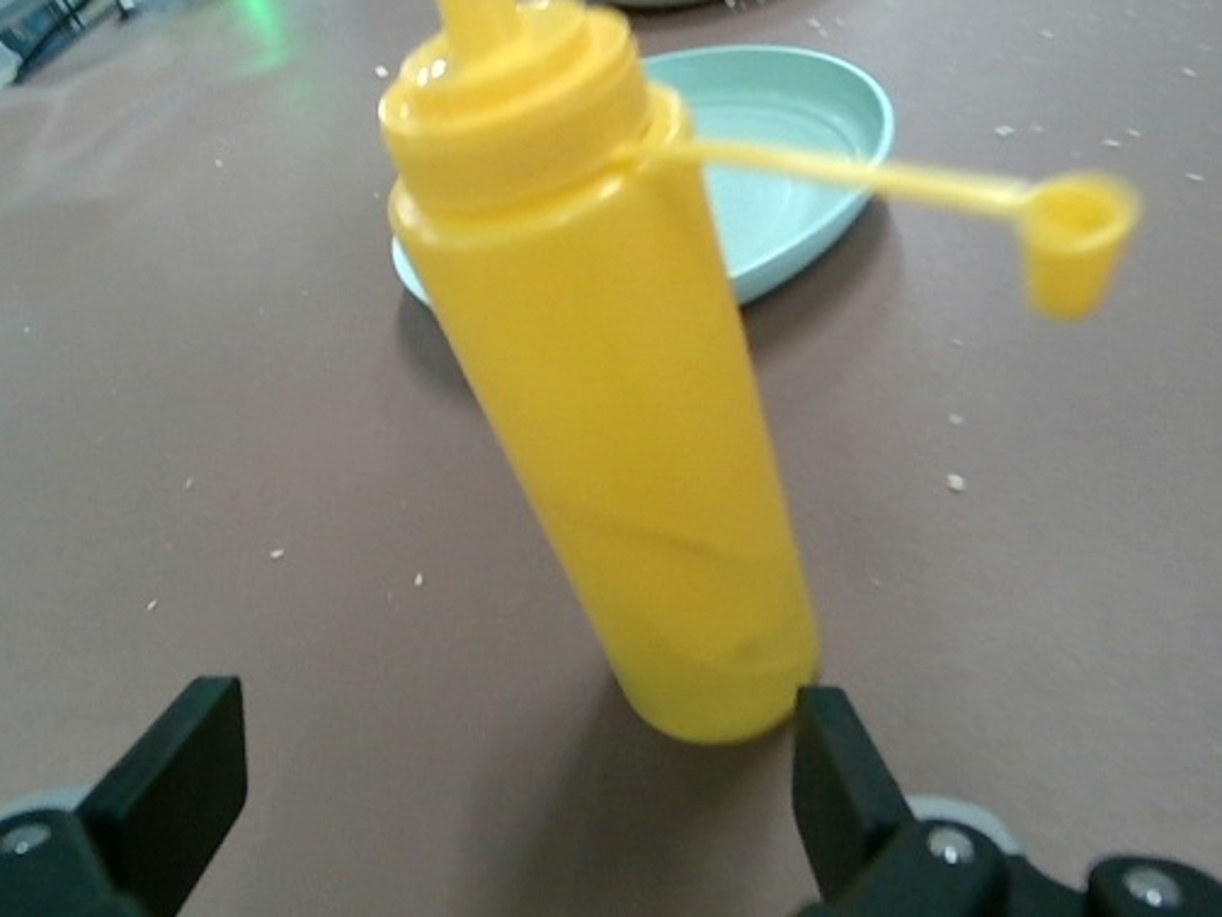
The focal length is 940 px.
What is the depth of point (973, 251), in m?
0.307
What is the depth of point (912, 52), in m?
0.429
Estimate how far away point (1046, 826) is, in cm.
17.4
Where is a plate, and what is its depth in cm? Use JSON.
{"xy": [796, 98], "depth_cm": 39.5}
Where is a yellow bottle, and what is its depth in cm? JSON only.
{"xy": [566, 251], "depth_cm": 12.6}
